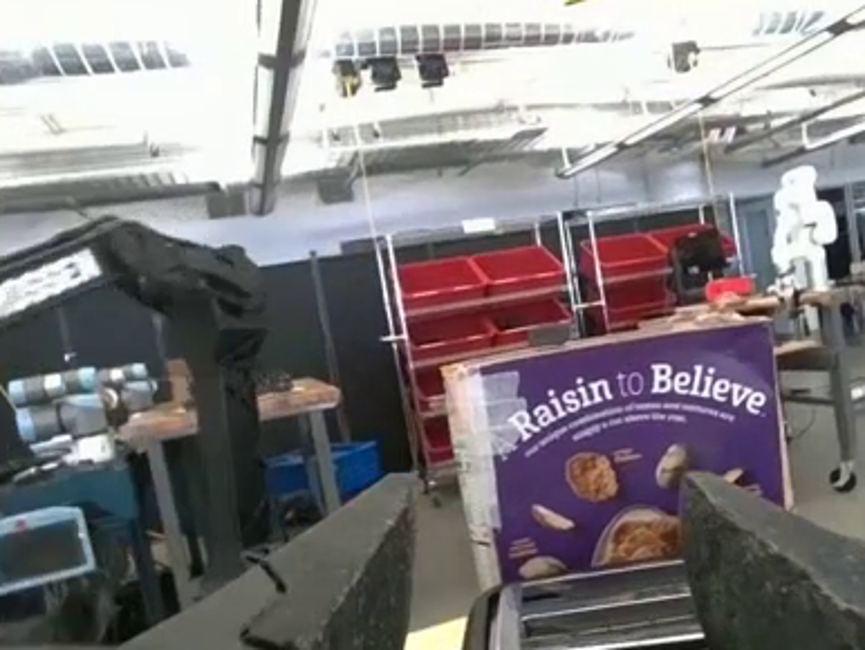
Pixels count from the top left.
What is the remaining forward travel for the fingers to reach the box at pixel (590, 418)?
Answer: 31.7 cm in the pointing direction.
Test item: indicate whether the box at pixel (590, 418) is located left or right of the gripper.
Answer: Right for the box at pixel (590, 418).
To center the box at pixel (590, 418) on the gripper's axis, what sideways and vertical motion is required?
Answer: Move the gripper 6.0 cm to the right and 12.7 cm down.
